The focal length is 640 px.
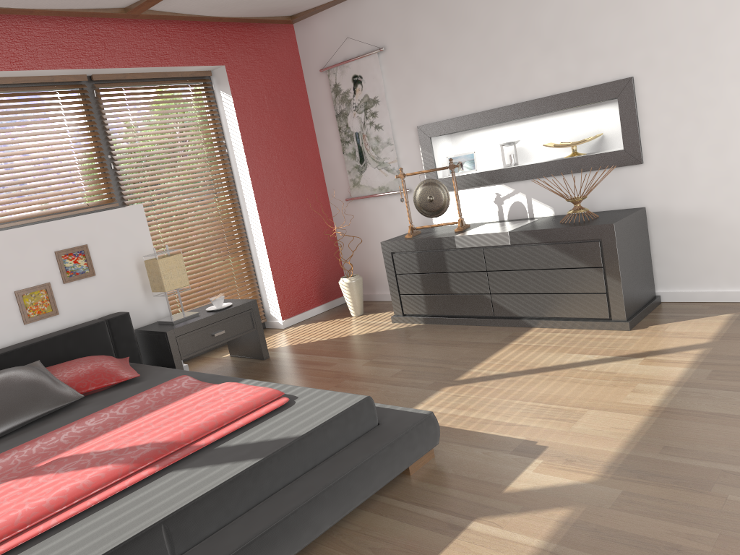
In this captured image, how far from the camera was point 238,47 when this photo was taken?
4975 millimetres

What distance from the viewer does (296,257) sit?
5360 millimetres

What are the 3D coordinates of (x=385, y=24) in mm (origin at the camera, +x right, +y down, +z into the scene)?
(116, -1887, 4788)

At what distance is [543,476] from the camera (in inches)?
88.4

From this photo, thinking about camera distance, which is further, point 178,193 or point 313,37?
point 313,37

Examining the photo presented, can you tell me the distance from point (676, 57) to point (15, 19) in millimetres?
3828

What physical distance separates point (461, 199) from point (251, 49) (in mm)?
2051

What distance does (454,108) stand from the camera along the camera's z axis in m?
4.59

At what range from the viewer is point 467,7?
170 inches

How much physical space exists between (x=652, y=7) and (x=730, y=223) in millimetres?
1291

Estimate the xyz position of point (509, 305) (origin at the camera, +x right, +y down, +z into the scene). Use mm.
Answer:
(883, 176, 4049)

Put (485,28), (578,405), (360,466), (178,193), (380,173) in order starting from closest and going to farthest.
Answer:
(360,466) < (578,405) < (485,28) < (178,193) < (380,173)

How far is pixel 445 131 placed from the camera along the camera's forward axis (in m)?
4.66

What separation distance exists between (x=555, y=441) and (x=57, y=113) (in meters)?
3.62

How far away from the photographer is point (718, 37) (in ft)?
11.2

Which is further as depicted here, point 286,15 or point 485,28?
point 286,15

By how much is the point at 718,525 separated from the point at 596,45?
116 inches

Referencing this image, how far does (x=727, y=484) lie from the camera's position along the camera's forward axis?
1.99m

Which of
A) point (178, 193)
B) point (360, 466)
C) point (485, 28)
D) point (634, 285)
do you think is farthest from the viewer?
point (178, 193)

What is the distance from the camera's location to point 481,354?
3651 millimetres

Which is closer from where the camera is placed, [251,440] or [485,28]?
[251,440]

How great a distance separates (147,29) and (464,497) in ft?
12.4

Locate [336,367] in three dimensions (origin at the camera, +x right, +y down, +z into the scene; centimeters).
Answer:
(-21, 55, 394)
